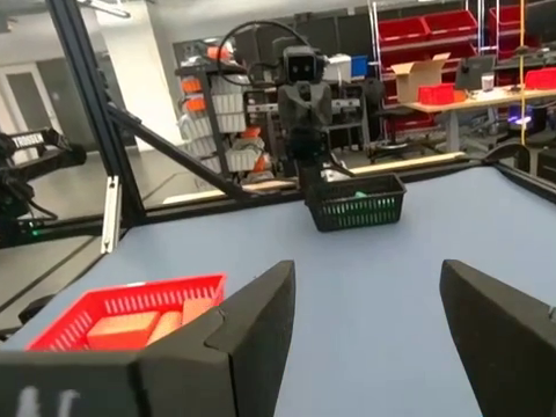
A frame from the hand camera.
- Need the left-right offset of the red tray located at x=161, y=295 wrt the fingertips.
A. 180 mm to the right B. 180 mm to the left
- B
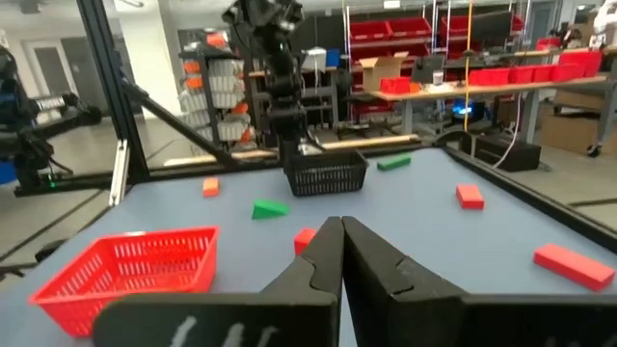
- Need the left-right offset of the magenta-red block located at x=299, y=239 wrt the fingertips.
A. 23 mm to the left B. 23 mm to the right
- A
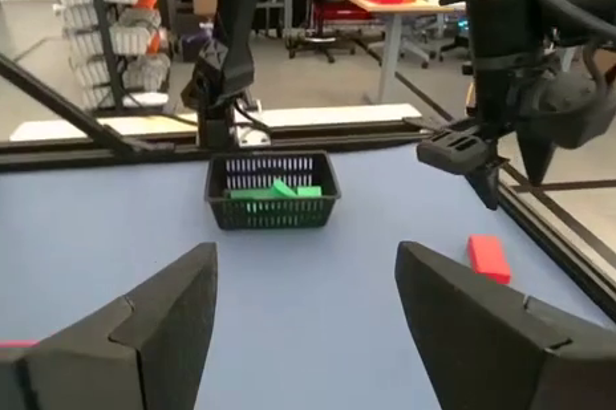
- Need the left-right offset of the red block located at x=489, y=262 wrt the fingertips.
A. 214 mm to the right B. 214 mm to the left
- A
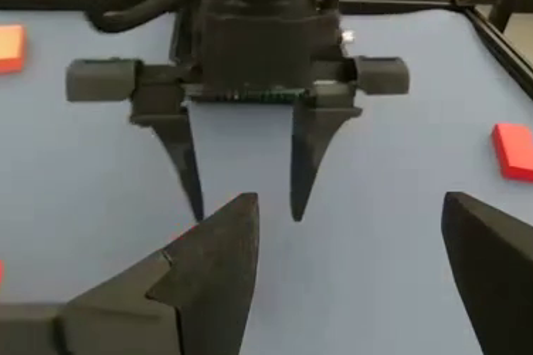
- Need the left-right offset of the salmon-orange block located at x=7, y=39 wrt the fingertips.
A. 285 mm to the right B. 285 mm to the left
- B
